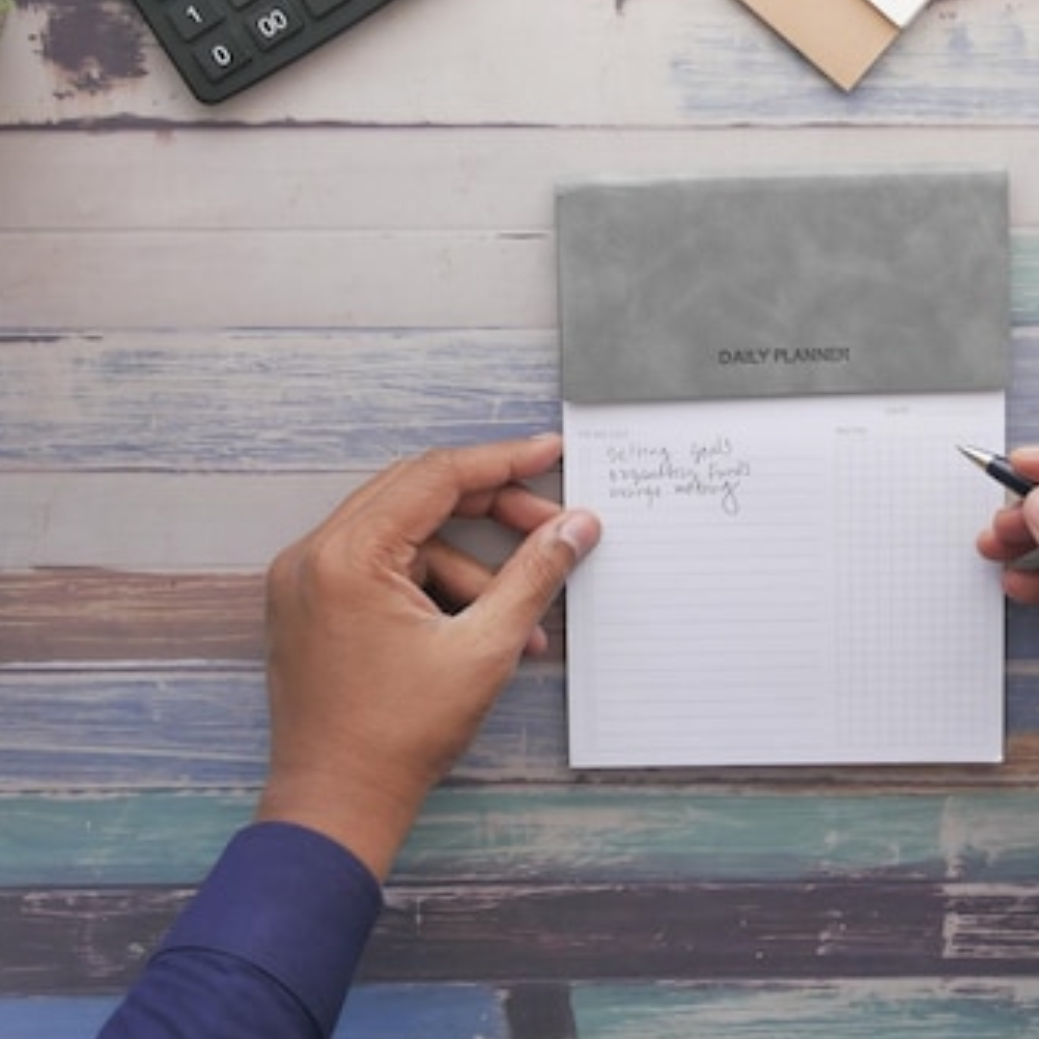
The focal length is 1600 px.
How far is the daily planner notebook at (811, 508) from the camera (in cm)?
78.1
